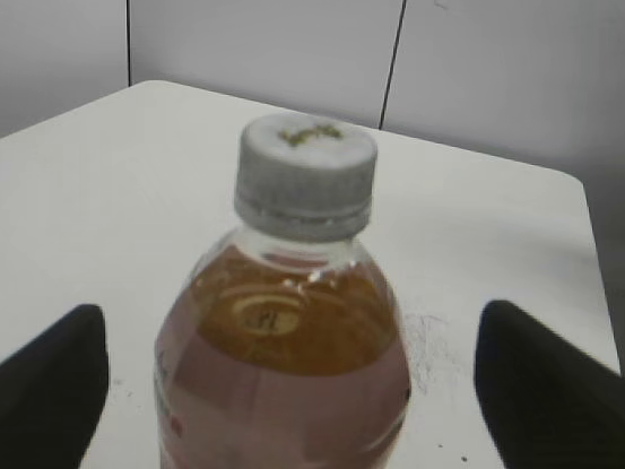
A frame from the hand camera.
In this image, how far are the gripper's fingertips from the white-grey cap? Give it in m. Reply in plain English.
Looks like 0.039 m.

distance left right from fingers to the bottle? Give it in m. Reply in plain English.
Roughly 0.002 m to the left.

